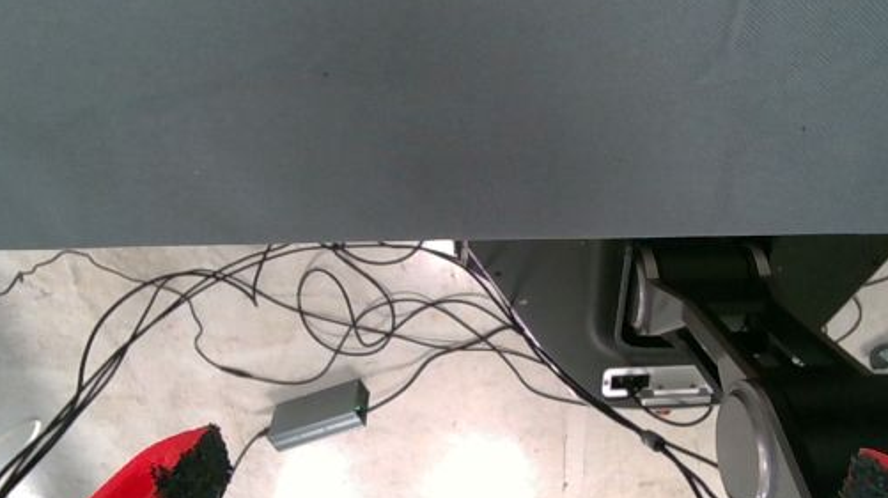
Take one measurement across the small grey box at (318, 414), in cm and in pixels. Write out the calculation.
Real span ≈ 21.9 cm
Endpoints: (270, 429), (368, 400)
Span in the image = √((368 - 270)² + (429 - 400)²) = 102 px
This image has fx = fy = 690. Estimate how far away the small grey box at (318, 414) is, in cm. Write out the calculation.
Distance = focal length × real span / span in the image = 690 × 21.9 / 102 = 148.1 cm
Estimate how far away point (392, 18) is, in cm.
20.4
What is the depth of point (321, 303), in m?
1.346
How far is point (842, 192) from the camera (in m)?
0.243
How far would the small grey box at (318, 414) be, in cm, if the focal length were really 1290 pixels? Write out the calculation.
Distance = focal length × real span / span in the image = 1290 × 21.9 / 102 = 277.0 cm
